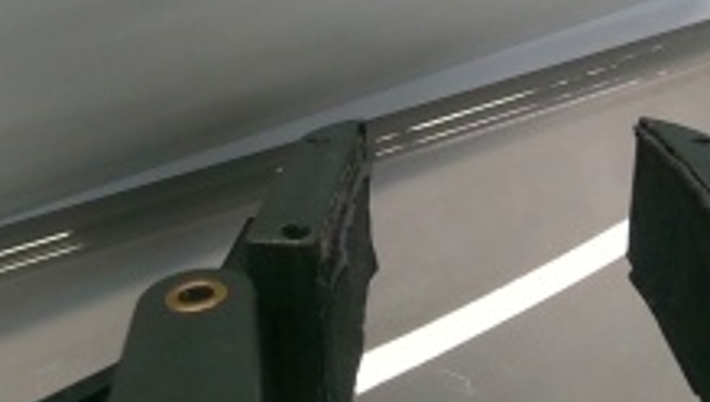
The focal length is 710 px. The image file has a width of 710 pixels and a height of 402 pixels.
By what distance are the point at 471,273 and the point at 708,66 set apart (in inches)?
3.74

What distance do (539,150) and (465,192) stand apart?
0.023 metres

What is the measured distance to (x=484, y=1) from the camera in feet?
0.515

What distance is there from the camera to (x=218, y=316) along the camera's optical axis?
68 millimetres

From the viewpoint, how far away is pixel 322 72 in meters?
0.153

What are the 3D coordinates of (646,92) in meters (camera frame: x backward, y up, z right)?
(-0.176, 0.028, 0.077)

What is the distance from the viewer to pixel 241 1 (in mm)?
124

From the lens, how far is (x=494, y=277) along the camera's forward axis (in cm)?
14.8

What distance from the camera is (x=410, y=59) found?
164mm

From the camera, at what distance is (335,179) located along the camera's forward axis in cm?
8.6

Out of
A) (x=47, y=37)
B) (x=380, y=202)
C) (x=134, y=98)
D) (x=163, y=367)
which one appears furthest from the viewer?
(x=380, y=202)

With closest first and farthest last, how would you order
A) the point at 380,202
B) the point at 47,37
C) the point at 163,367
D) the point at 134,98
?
the point at 163,367 → the point at 47,37 → the point at 134,98 → the point at 380,202

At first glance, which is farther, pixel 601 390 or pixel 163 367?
pixel 601 390

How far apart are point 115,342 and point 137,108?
4.4 centimetres

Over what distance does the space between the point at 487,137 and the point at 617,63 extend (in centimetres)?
4.5

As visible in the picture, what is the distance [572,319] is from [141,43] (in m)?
0.098

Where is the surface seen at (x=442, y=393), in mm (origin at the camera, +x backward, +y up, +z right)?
(-135, -36, 17)

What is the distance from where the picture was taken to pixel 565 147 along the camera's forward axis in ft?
0.544

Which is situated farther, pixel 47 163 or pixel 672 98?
pixel 672 98

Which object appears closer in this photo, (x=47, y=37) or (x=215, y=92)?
(x=47, y=37)

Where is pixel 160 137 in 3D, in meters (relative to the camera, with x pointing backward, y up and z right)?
(-0.148, 0.013, -0.039)

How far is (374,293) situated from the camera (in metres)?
0.146

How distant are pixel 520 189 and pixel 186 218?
7.3cm
